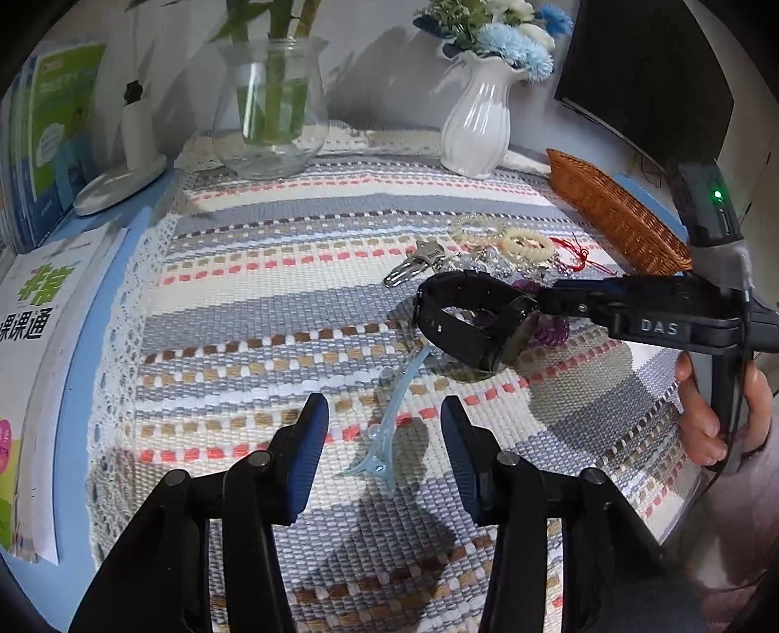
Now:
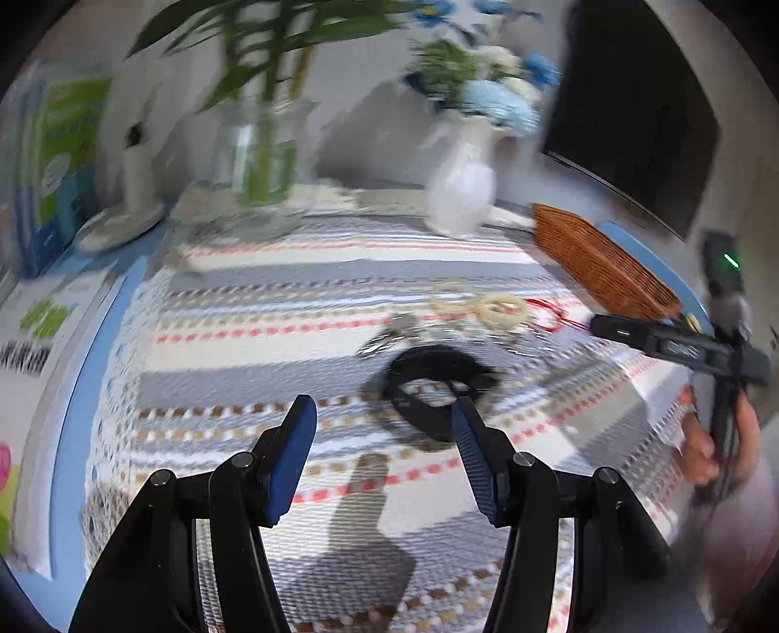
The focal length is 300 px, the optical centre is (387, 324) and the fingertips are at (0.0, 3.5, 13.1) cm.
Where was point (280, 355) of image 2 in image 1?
[299, 285]
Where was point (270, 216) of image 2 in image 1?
[280, 157]
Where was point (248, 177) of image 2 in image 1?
[255, 117]
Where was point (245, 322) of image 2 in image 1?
[260, 255]
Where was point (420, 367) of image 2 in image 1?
[453, 292]
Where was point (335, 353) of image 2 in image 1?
[357, 282]
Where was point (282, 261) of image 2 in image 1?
[296, 197]
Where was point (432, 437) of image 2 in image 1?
[469, 366]
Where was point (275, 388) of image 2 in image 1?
[295, 318]
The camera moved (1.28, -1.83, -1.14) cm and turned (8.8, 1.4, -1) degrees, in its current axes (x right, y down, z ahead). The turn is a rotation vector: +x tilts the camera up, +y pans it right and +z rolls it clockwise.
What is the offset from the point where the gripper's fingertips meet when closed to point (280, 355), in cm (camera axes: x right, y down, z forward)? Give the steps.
Match in image 1: (299, 285)
Lens distortion: too large to triangulate
Depth ≈ 19.2 cm
Right of the camera ≈ -7.2 cm
Down from the camera ≈ 2.1 cm
Offset = (right, down, depth) - fingertips = (-7.2, 2.1, 19.2) - (0.0, 3.5, 13.1) = (-7.2, -1.4, 6.1) cm
Between the fingers? no
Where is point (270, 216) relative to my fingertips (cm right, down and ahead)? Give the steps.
Match in image 1: (280, 157)
Lens distortion: too large to triangulate
Depth ≈ 29.9 cm
Right of the camera ≈ -12.9 cm
Down from the camera ≈ -12.0 cm
Offset = (right, down, depth) - fingertips = (-12.9, -12.0, 29.9) - (0.0, 3.5, 13.1) = (-12.9, -15.5, 16.8) cm
Between the fingers? no
